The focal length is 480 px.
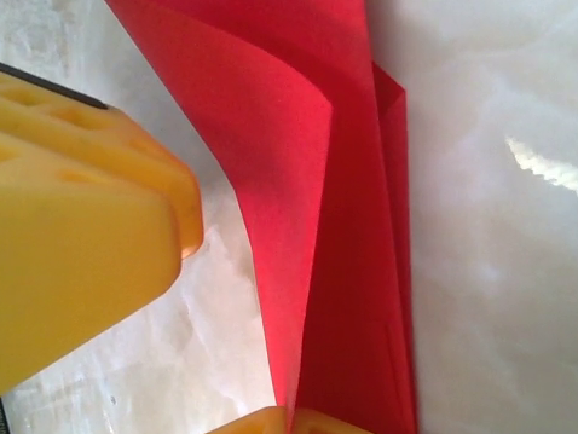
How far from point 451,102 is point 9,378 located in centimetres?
7.4

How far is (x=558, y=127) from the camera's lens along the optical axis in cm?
6.3

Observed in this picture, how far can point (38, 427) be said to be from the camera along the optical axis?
0.272m

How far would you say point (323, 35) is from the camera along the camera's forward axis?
0.087 m

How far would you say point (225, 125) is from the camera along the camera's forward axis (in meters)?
0.109

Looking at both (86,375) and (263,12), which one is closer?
(263,12)

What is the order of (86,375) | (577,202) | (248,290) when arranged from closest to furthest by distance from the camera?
(577,202) < (248,290) < (86,375)

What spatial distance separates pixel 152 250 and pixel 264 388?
0.053 meters

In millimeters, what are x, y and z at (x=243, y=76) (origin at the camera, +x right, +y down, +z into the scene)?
(-9, -29, 100)

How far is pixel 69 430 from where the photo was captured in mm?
223

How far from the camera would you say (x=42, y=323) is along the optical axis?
0.061m

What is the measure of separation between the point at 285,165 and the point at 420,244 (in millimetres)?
32

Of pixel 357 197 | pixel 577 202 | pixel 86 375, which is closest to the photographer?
pixel 577 202

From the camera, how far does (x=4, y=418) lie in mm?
348

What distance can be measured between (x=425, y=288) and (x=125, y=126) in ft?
0.210

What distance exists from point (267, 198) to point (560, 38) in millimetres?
59

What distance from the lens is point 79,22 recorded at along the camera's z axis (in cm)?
21.4

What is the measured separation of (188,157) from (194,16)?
0.132 ft

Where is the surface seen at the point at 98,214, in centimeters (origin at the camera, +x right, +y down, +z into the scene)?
(-2.6, 0.0, 6.4)

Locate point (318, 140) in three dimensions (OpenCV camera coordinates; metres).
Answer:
(0.005, -0.014, 0.087)

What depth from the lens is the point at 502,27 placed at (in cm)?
6.9

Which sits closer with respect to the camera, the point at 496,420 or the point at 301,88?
the point at 496,420

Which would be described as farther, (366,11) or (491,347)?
(366,11)
